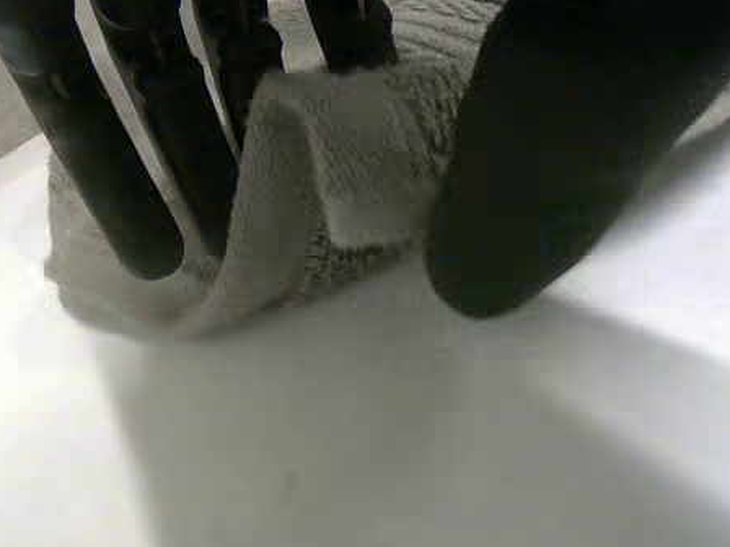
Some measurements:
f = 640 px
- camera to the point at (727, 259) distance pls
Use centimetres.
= 17.5
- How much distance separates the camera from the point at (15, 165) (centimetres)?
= 53.1
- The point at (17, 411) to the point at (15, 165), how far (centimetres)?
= 39.3
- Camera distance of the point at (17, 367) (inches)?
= 9.1
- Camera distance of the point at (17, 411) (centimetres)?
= 21.1
